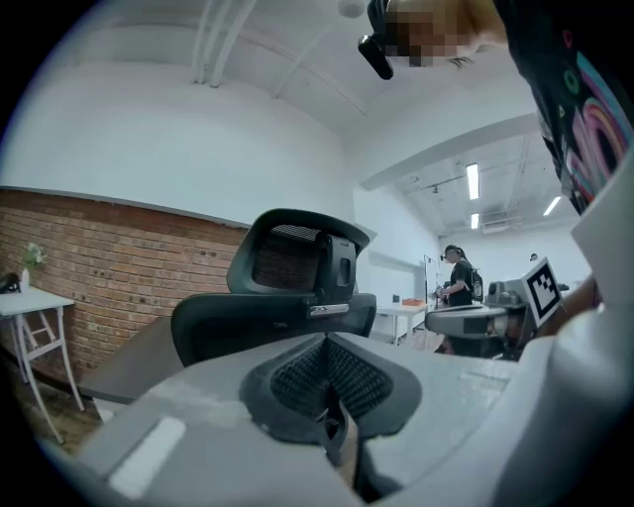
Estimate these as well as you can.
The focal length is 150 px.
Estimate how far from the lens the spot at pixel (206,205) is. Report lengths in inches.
31.4 inches.
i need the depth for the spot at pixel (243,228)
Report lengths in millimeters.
988 millimeters.
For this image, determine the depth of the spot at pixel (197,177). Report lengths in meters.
0.758 meters.
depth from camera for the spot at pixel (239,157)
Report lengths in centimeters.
93.7 centimeters.
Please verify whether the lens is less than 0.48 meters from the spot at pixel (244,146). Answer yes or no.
No.
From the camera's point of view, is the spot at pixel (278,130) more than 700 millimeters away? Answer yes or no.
Yes.
